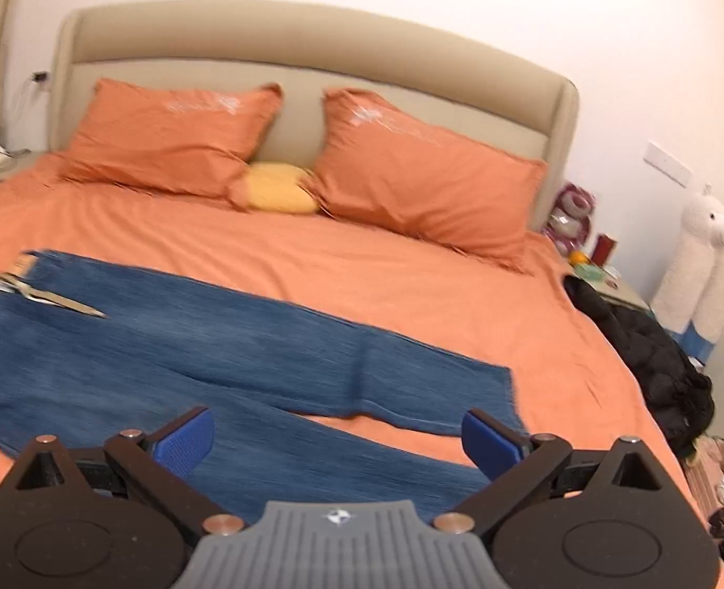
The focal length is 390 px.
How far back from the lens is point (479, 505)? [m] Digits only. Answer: 0.061
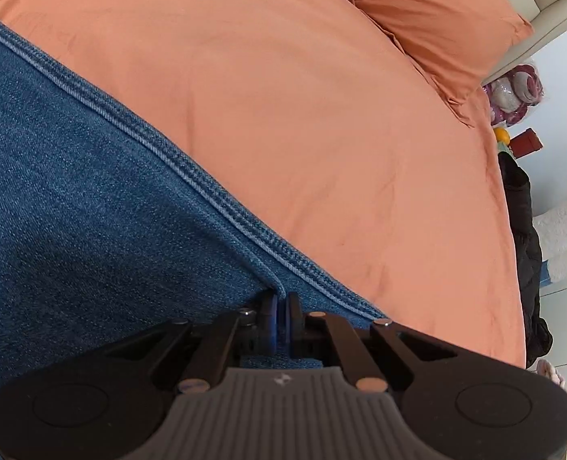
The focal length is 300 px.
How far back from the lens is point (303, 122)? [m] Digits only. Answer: 0.205
